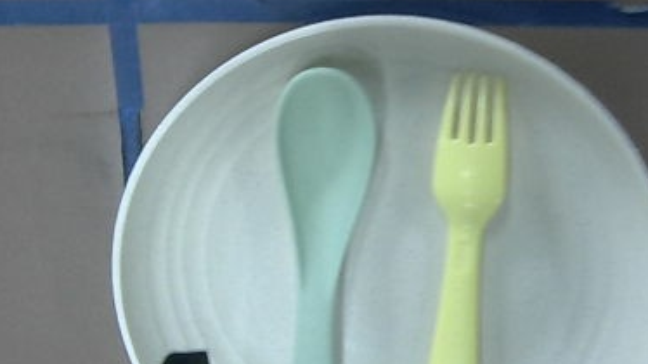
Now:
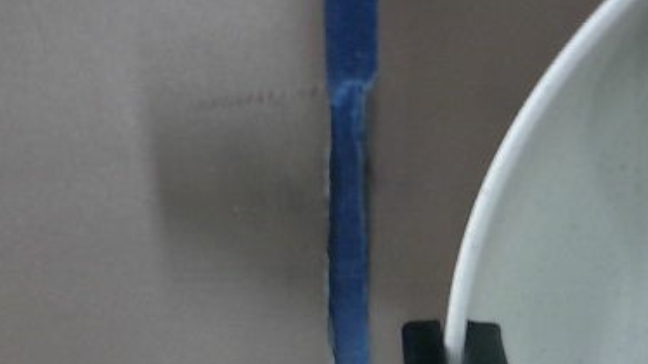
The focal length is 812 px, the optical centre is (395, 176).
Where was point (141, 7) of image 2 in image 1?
[22, 68]
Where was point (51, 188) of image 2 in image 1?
out of view
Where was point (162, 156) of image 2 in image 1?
[34, 145]
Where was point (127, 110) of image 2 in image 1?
[16, 120]
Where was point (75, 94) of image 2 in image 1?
out of view
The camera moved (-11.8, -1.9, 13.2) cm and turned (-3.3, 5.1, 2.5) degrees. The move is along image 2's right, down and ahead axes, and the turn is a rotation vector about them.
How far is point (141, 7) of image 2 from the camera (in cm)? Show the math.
Same point in image 1: (22, 68)
Lens distortion: small
Without the rotation = (22, 68) rotated by (3.3, -5.1, -2.5) degrees = (-79, 33)
Shift in x = -79 − 141 = -220 px
Pixels from centre = -79 − 395 = -474 px
Depth = (focal length × move right − pixels from centre × move ahead) ÷ shift = (812 × (-11.8) − (-474) × 13.2) ÷ (-220) = (-9581.6 − (-6256.8)) ÷ (-220) = -3324.8 ÷ (-220) = 15.1 cm
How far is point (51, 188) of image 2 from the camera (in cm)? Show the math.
Same point in image 1: out of view, so can't triangulate
Estimated depth ≈ 15.9 cm
